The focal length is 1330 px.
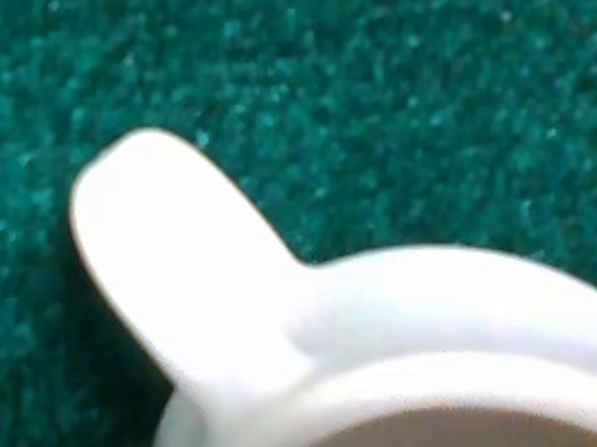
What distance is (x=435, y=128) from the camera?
129mm

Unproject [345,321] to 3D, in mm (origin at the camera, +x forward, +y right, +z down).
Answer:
(117, 4, 8)

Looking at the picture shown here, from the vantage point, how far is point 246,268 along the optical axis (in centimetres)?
12.3

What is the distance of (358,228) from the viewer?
0.13 meters

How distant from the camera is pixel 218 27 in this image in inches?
4.86

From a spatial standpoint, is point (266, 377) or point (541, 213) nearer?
point (266, 377)

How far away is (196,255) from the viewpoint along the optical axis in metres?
0.12

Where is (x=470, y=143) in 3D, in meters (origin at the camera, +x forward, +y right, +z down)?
(0.130, 0.016, -0.008)

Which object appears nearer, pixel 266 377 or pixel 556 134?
pixel 266 377

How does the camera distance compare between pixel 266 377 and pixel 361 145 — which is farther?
pixel 361 145

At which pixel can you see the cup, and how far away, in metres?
(466, 434), 0.126 metres

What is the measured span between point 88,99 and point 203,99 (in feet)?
0.04

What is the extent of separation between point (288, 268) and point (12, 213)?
0.03 m

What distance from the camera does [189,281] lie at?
120mm

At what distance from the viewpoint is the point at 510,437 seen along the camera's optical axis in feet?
0.41

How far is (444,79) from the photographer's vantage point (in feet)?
0.42
